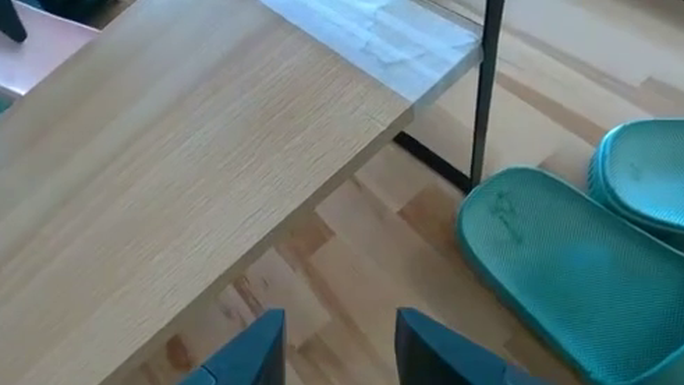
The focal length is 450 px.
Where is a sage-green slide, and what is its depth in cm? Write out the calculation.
Position in the image: (634, 310)
Edges: (570, 364), (645, 233)
Apparent span = sqrt((645 - 570)^2 + (364 - 233)^2) = 151 px
Real span ≈ 9.0 cm
Depth = focal length * real span / apparent span = 450 * 9.0 / 151 = 26.8 cm
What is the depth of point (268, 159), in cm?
21.1
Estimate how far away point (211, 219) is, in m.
0.206
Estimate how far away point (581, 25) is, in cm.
36.2
